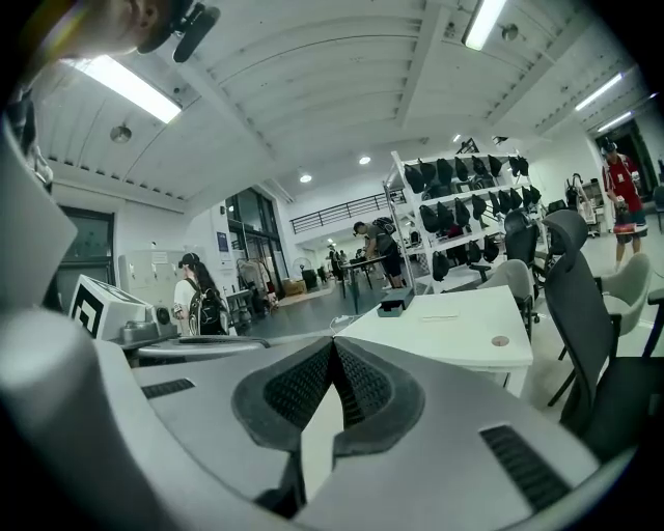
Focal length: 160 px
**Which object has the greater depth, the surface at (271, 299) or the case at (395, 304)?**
surface at (271, 299)

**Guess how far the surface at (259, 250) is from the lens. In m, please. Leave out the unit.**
4.881

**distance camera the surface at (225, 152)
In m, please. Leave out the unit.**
1.524

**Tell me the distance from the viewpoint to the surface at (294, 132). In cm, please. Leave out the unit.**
164.7

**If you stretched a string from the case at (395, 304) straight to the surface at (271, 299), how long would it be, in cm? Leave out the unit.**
373.9

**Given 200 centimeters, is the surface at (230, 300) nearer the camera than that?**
no

